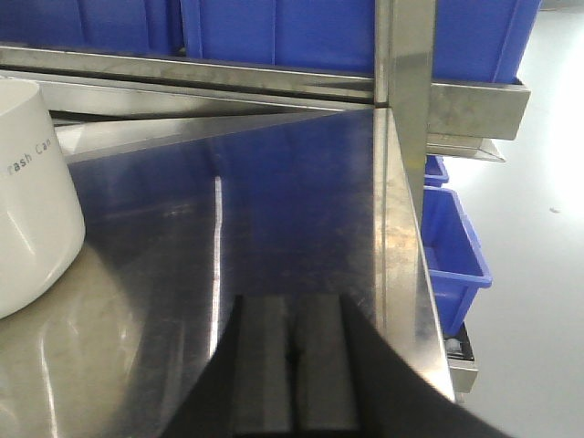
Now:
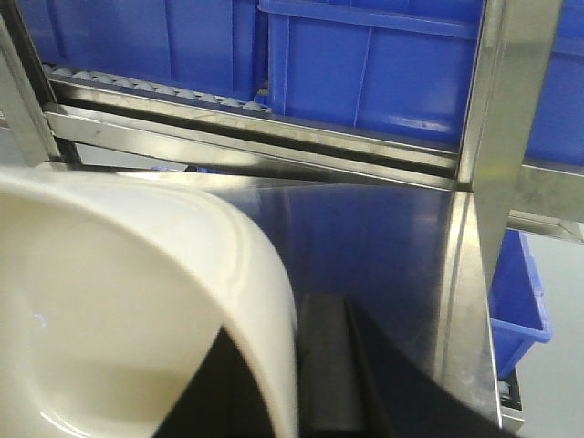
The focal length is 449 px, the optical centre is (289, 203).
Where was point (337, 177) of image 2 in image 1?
[262, 110]
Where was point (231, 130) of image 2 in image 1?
[148, 79]
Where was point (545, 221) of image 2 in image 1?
[465, 146]
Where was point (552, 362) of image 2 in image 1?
[501, 325]
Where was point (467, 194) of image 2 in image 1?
[386, 110]
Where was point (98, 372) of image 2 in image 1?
out of view
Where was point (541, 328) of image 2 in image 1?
[482, 274]
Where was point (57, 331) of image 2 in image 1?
out of view
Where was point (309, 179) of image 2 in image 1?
[233, 117]
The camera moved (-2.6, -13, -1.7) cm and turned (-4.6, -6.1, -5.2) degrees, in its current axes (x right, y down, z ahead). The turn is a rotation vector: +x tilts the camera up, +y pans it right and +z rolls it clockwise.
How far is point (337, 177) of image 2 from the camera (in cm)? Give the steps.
Same point in image 1: (262, 110)
Lens distortion: small
Without the rotation = (262, 110) rotated by (4.6, 6.1, 5.2) degrees = (320, 72)
Parallax in y = 72 - 177 = -105 px
Pixels from centre = 72 - 203 = -131 px
Depth = (focal length · move down - pixels from centre · move ahead) / parallax = (449 · (-13) - (-131) · (-1.7)) / (-105) = (-5837 - 222.7) / (-105) = -6059.7 / (-105) = 57.7 cm
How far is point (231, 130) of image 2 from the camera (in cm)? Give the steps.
Same point in image 1: (148, 79)
Lens distortion: small
Without the rotation = (148, 79) rotated by (4.6, 6.1, 5.2) degrees = (209, 33)
Parallax in y = 33 - 130 = -97 px
Pixels from centre = 33 - 203 = -170 px
Depth = (focal length · move down - pixels from centre · move ahead) / parallax = (449 · (-13) - (-170) · (-1.7)) / (-97) = (-5837 - 289) / (-97) = -6126 / (-97) = 63.2 cm
